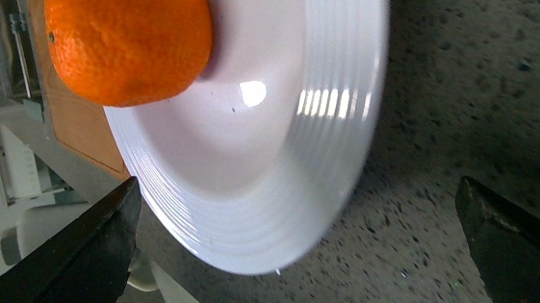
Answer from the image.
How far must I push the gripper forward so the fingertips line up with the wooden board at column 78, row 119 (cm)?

29.1 cm

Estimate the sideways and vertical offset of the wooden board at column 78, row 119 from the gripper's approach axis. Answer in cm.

21.6 cm left / 16.8 cm down

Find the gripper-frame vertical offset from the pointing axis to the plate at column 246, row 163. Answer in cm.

3.9 cm down

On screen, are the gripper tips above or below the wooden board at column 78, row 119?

Below

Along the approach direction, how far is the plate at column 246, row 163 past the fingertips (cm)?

5.7 cm

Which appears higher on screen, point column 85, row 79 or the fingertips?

Point column 85, row 79

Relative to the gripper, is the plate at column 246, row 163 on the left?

Yes

